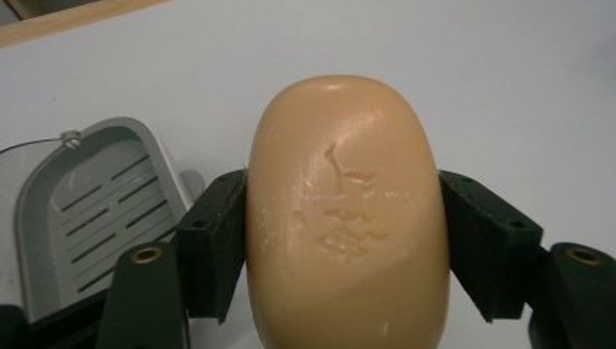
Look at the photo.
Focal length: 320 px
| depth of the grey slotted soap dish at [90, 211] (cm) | 17.0 |
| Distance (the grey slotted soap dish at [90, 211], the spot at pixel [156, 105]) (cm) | 11.2 |
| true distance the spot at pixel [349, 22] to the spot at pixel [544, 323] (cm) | 31.5 |
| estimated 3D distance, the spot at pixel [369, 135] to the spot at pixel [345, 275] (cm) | 3.6 |
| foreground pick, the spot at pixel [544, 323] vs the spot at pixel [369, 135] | spot at pixel [544, 323] |
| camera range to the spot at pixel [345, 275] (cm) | 7.2 |
